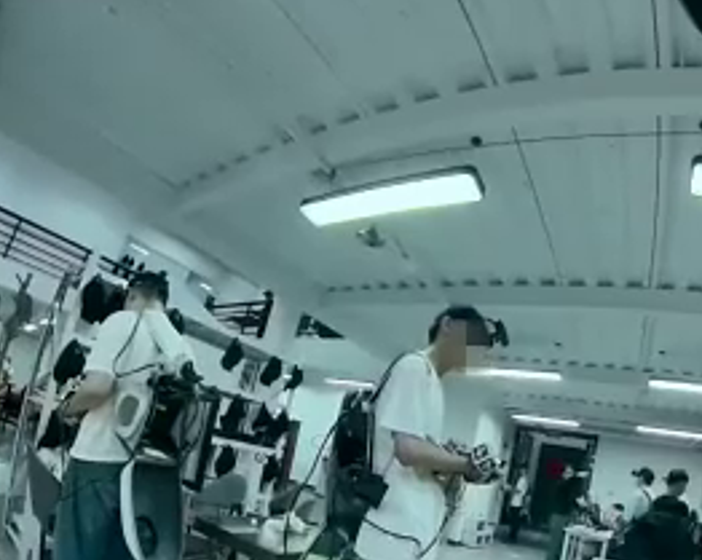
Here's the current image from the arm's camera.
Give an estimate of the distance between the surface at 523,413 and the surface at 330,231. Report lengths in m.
around 2.72 m
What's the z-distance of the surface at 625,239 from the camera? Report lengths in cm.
around 234 cm
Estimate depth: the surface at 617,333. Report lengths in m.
around 3.19 m
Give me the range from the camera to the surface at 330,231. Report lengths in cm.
around 340 cm
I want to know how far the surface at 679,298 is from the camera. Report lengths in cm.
around 242 cm
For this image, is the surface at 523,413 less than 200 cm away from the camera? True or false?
false
